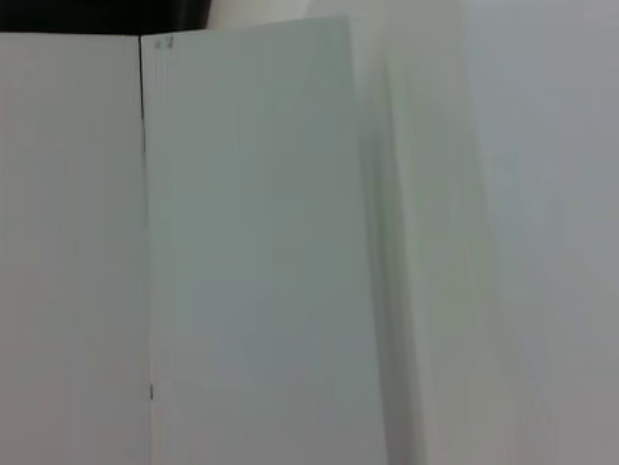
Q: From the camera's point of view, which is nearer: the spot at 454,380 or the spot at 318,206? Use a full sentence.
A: Of the spot at 318,206 and the spot at 454,380, the one nearer the lens is the spot at 454,380.
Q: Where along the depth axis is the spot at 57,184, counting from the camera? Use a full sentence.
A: In this image, the depth of the spot at 57,184 is roughly 1.41 metres.
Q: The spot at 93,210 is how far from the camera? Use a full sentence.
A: In this image, the depth of the spot at 93,210 is roughly 1.40 metres.
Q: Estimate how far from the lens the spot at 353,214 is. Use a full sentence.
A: The spot at 353,214 appears at a camera distance of 1.34 metres.
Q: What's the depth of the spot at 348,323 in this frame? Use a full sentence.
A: In this image, the depth of the spot at 348,323 is roughly 1.31 metres.
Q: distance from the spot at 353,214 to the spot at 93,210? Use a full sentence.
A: The distance of the spot at 353,214 from the spot at 93,210 is about 0.42 metres.
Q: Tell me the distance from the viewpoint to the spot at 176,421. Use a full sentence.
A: The range from the camera to the spot at 176,421 is 1.32 metres.
